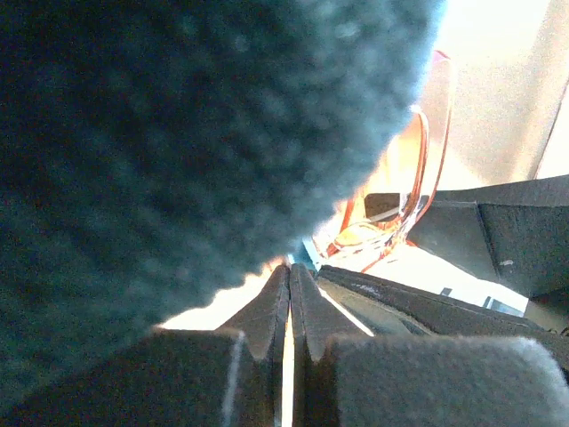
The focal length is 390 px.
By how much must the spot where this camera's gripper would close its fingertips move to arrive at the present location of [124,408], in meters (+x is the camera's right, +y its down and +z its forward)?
(-0.015, -0.005, -0.119)

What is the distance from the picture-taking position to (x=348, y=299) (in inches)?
5.43

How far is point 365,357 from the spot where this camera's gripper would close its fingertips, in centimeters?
11.8

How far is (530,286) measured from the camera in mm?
145

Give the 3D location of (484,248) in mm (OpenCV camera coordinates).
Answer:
(76, 13, 144)

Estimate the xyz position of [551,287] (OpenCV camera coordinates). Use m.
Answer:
(0.100, 0.028, 0.141)

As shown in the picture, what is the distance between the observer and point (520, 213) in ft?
0.384

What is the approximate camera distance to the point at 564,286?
0.137m

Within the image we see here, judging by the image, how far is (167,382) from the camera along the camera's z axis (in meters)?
0.031

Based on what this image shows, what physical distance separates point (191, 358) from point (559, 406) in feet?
0.097

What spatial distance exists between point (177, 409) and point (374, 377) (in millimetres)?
16

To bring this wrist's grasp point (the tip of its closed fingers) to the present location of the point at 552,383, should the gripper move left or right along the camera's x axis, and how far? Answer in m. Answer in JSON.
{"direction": "right", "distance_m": 0.020}

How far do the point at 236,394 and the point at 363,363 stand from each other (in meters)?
0.013

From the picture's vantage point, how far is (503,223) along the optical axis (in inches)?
4.99

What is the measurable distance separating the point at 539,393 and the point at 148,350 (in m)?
0.032

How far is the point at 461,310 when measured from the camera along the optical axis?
0.106 m

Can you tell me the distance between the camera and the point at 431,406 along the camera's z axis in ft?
0.096

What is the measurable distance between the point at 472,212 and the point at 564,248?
0.097 feet

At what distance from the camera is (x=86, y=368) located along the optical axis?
32 millimetres

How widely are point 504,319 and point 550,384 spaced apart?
9.0 cm

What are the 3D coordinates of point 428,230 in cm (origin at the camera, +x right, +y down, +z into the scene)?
(6.0, 0.7, 16.0)
